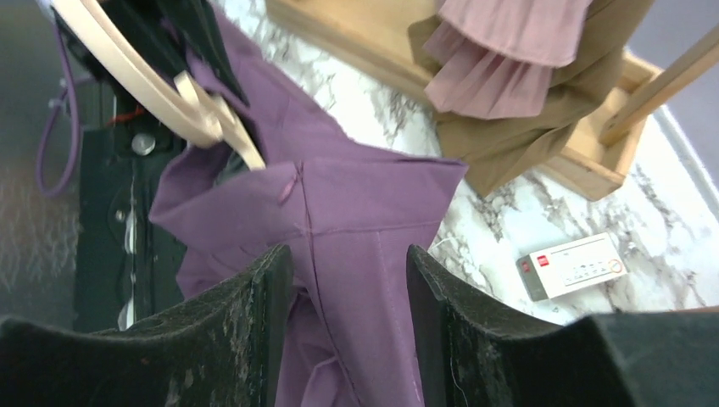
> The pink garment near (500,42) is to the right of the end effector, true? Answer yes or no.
yes
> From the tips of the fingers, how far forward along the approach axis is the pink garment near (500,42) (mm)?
roughly 187 millimeters
